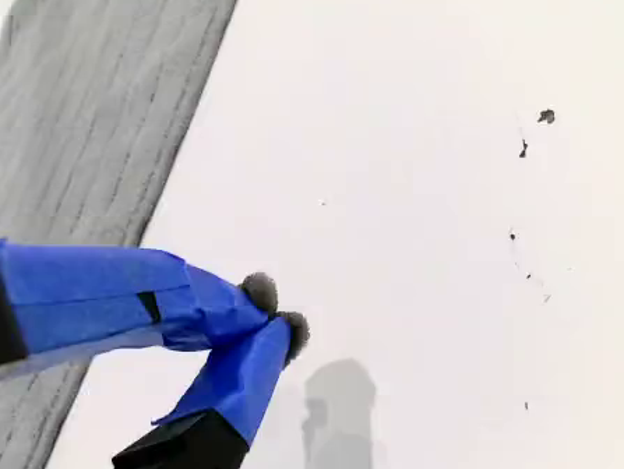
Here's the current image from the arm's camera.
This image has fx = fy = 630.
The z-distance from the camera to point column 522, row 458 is 119 millimetres.
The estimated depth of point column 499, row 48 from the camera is 160 millimetres.
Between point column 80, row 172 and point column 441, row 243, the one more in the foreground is point column 441, row 243.
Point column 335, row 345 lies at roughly 161 millimetres from the camera.
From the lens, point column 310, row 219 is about 186 millimetres away.
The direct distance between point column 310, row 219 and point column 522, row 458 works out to 92 millimetres.
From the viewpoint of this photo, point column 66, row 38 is 418 millimetres away.
